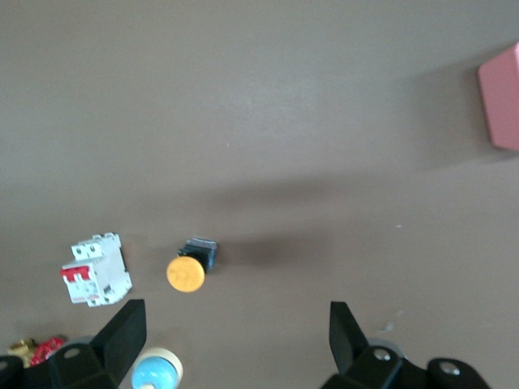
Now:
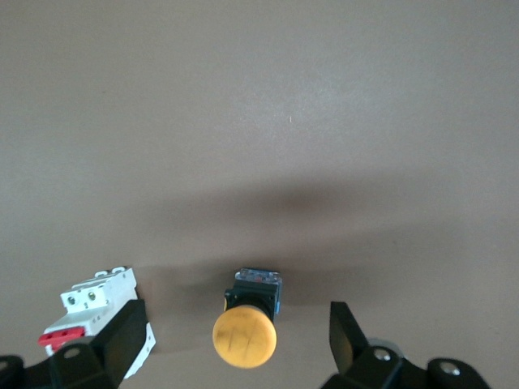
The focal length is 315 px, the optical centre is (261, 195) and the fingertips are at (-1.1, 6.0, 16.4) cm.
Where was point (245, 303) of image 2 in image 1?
[188, 256]
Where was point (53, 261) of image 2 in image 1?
[64, 226]
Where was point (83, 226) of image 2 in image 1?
[87, 204]
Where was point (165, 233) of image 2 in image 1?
[142, 213]
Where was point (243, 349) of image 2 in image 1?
[184, 280]
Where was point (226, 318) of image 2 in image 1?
[175, 262]
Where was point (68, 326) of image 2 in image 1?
[78, 265]
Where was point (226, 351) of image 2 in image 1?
[174, 281]
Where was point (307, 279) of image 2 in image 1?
[233, 248]
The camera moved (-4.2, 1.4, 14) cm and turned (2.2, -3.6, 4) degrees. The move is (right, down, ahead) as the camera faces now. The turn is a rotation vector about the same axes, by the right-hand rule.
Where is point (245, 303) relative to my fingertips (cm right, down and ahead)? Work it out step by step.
In image 1: (188, 256)
Lens distortion: small
Corrected for the turn = (188, 256) rotated by (-2.2, 3.6, -4) degrees = (213, 272)
Parallax in x = 213 - 245 = -32 px
Pixels from centre = 213 - 261 = -48 px
Depth = (focal length * move right - pixels from centre * move ahead) / parallax = (315 * (-4.2) - (-48) * 14) / (-32) = (-1323 - (-672)) / (-32) = -651 / (-32) = 20.3 cm
Right of the camera = (x - centre x) * depth / focal length = (245 - 261) * 20.3 / 315 = -1.0 cm
Down from the camera = (y - centre y) * depth / focal length = (303 - 195) * 20.3 / 315 = 7.0 cm
From the fingertips = (right, down, depth) - fingertips = (-1.0, 7.0, 20.3) - (-1.1, 6.0, 16.4) = (0.1, 1.0, 3.9) cm
Would the fingertips close on that exact spot? no
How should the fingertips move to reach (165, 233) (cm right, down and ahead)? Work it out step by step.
In image 1: (142, 213)
Lens distortion: small
Corrected for the turn = (142, 213) rotated by (-2.2, 3.6, -4) degrees = (166, 232)
Parallax in x = 166 - 165 = 1 px, too small to triangulate
Depth by eye ≈ 26.5 cm
Right of the camera = (x - centre x) * depth / focal length = (165 - 261) * 26.5 / 315 = -8.1 cm
Down from the camera = (y - centre y) * depth / focal length = (233 - 195) * 26.5 / 315 = 3.2 cm
From the fingertips = (right, down, depth) - fingertips = (-8.1, 3.2, 26.5) - (-1.1, 6.0, 16.4) = (-7.0, -2.8, 10.1) cm
Would the fingertips close on that exact spot? no
